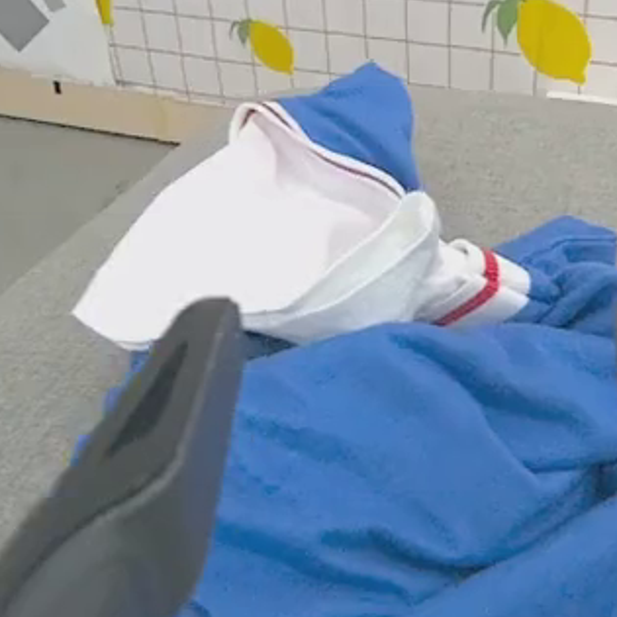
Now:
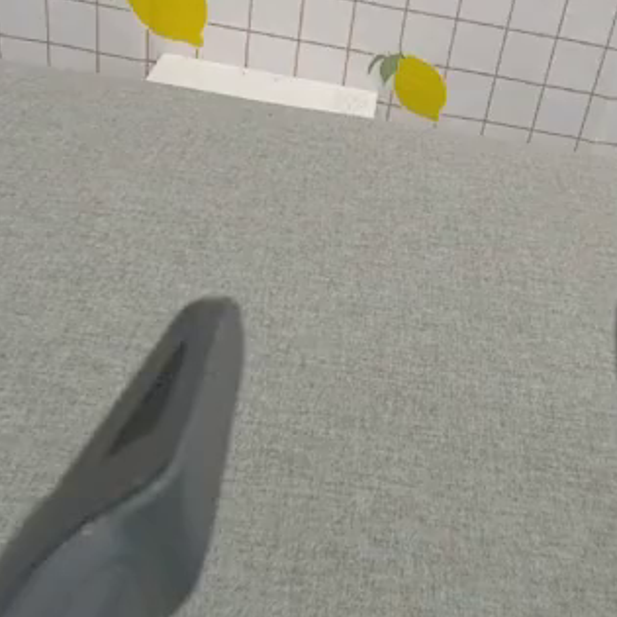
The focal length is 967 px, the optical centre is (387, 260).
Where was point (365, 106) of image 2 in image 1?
out of view
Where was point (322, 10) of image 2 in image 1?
out of view
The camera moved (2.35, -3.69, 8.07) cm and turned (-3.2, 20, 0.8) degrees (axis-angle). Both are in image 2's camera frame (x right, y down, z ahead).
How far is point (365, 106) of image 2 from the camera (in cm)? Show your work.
In image 1: out of view, so can't triangulate
Depth ≈ 88.0 cm
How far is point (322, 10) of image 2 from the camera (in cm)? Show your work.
In image 1: out of view, so can't triangulate
Depth ≈ 85.8 cm
